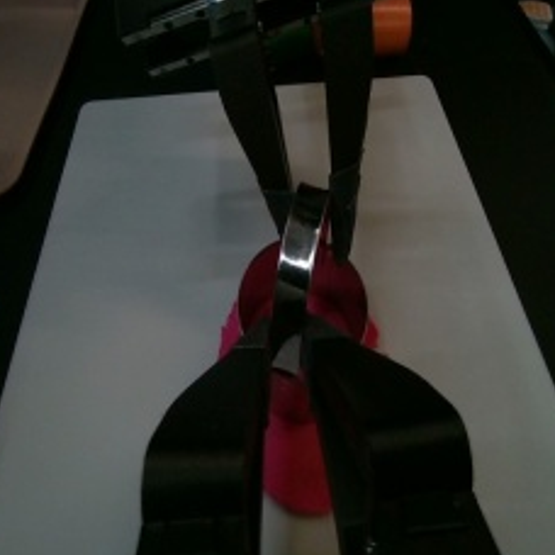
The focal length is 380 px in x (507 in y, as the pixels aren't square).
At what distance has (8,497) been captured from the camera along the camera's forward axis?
6.38 inches

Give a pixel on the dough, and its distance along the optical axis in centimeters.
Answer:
(290, 434), 16.1 centimeters

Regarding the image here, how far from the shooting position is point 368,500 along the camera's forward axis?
0.073 metres

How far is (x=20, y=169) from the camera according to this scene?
25.0 cm

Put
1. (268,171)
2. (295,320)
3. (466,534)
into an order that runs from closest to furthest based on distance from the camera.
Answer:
(466,534)
(295,320)
(268,171)

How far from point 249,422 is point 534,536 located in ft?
0.480

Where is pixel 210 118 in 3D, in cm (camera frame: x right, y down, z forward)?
(-4.8, -8.5, 27.1)

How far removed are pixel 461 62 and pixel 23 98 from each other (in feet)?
1.122

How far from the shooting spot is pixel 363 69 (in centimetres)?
14.7

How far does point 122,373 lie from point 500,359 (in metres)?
0.188

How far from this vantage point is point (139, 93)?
291mm

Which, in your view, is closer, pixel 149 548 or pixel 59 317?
pixel 149 548

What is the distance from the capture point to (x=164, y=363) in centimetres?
19.0

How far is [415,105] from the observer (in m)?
0.274

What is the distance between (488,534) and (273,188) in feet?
0.401

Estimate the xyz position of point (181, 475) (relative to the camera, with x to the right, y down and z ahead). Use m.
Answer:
(-0.018, 0.028, 0.070)

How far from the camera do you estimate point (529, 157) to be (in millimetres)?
251

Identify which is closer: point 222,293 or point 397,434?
point 397,434
